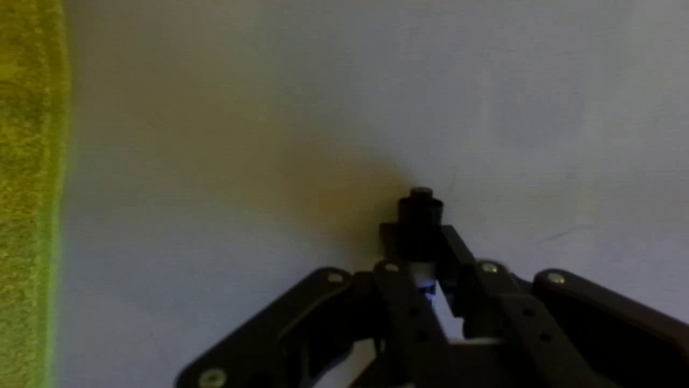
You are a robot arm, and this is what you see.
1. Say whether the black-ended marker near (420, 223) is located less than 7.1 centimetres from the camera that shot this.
no
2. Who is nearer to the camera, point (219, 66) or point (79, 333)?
point (219, 66)
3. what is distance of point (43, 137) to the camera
14.4 centimetres
